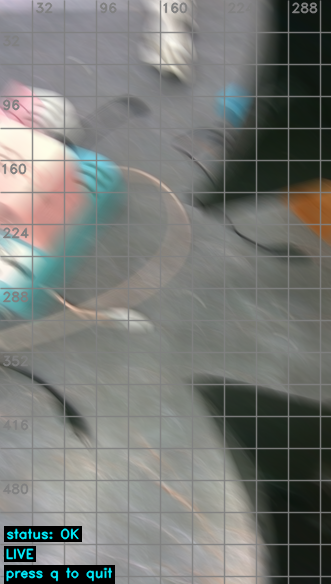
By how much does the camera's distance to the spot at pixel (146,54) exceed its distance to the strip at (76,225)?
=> around 13.7 centimetres
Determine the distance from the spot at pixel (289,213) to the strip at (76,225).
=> around 19.4 centimetres
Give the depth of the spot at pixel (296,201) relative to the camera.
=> around 26.5 centimetres
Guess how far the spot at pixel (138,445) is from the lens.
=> around 20.9 centimetres
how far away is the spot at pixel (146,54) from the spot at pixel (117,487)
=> around 48.6 centimetres
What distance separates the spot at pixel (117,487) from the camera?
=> around 20.0 centimetres
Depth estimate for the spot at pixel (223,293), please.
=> around 25.0 centimetres
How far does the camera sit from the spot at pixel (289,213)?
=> around 27.7 centimetres
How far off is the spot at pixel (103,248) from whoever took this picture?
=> around 27.5 centimetres
